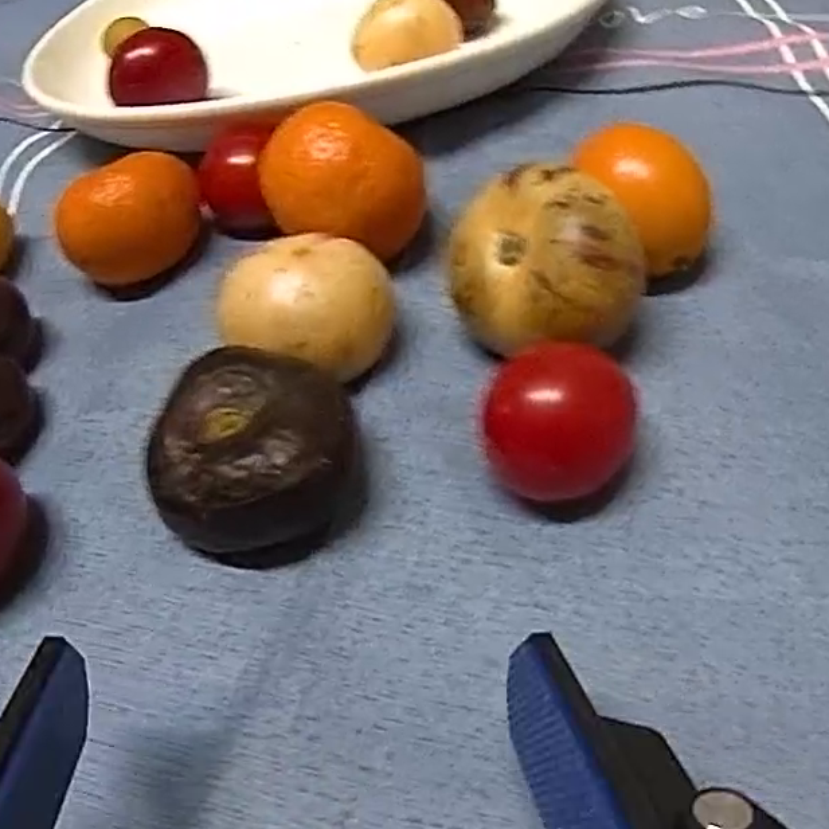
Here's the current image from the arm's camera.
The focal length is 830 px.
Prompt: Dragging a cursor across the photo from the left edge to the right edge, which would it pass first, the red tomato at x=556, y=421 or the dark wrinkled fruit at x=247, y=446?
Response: the dark wrinkled fruit

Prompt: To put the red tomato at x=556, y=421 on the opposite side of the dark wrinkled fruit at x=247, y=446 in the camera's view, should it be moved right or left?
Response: left

